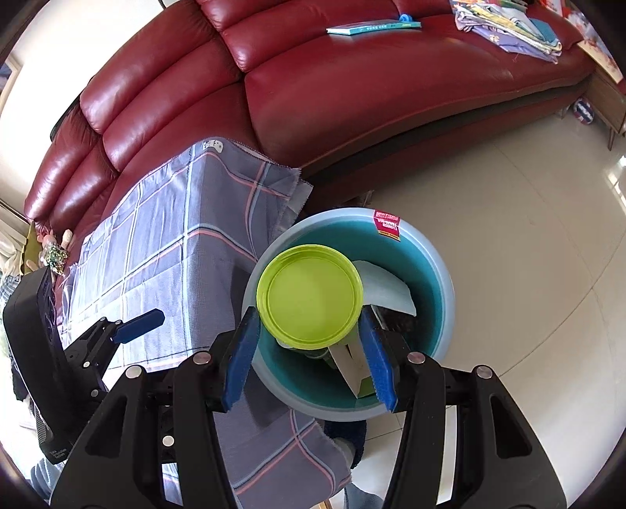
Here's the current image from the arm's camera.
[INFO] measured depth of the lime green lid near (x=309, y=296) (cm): 12.8
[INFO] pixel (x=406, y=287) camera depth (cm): 31.6
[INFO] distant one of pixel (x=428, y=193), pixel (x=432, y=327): pixel (x=428, y=193)
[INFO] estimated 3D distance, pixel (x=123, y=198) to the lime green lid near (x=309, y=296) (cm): 56.3
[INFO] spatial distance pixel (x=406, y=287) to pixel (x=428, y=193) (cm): 52.1
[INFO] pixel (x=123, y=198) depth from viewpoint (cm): 43.9
